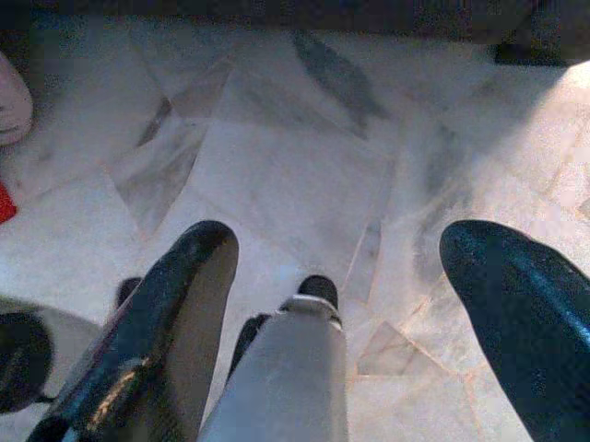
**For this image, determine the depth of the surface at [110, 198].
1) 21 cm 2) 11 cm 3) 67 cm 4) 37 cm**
3) 67 cm

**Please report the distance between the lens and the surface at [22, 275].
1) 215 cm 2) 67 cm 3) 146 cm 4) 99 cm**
2) 67 cm

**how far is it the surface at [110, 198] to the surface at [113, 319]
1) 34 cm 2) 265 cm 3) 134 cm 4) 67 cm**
4) 67 cm

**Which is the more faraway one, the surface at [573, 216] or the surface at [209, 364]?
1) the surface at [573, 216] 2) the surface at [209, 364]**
1) the surface at [573, 216]

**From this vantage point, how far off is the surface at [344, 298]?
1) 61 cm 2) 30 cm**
1) 61 cm

